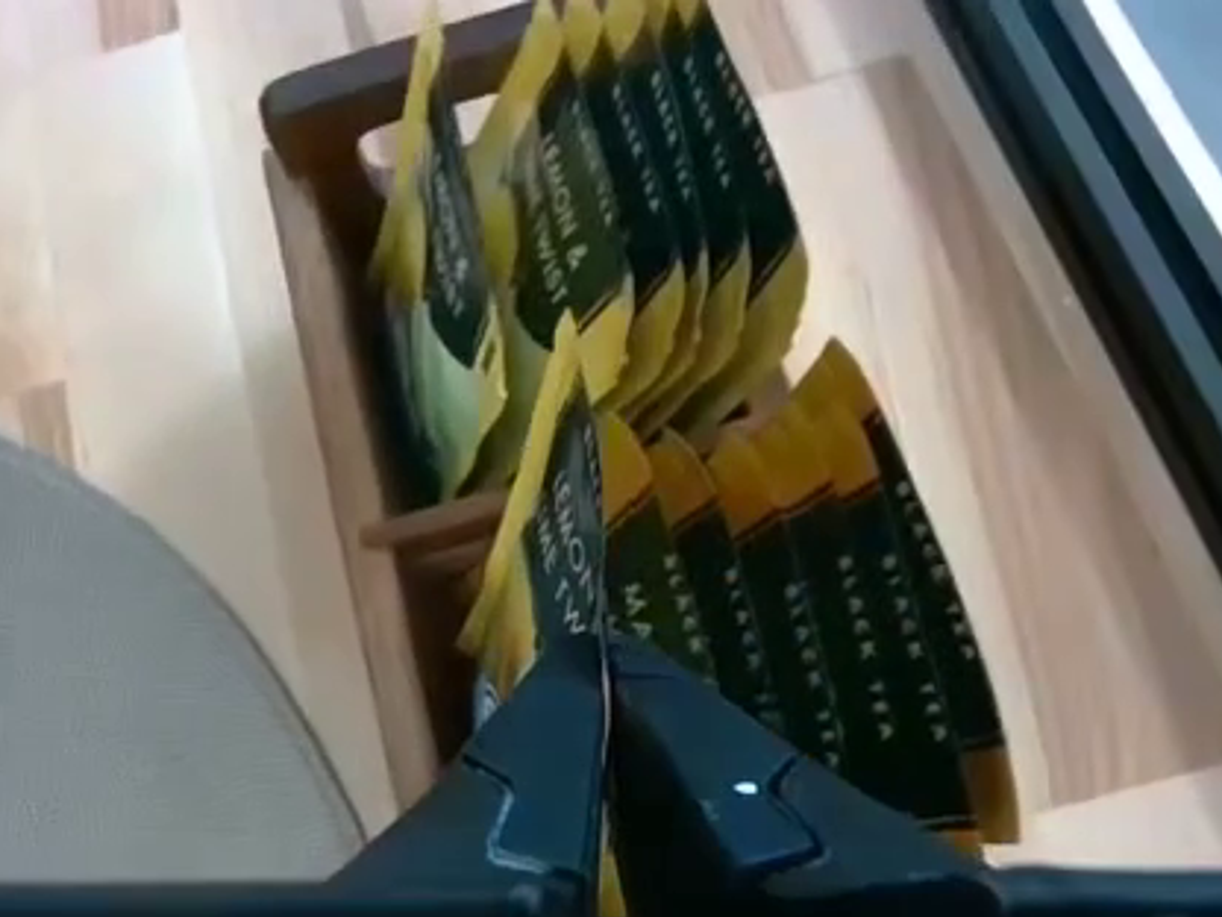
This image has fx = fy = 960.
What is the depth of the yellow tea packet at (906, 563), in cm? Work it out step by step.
Physical span: about 6.3 cm
Edges: (817, 363), (1018, 814)
Span in pixels = sqrt((1018 - 817)^2 + (814 - 363)^2) = 494 px
Depth = focal length * physical span / span in pixels = 960 * 6.3 / 494 = 12.2 cm
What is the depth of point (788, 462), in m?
0.130
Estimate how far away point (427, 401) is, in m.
0.161
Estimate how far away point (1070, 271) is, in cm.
20.9
